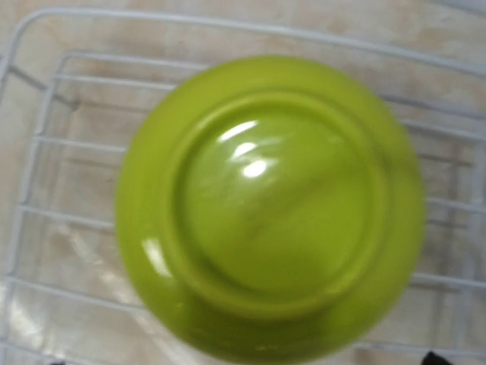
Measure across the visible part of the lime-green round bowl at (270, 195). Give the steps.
Physical size ≈ 8.9 cm
Opposite edges: (116, 209), (424, 209)
Size in the image = 424 − 116 = 308 px
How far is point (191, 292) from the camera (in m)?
0.097
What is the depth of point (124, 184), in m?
0.109
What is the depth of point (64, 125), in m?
0.182
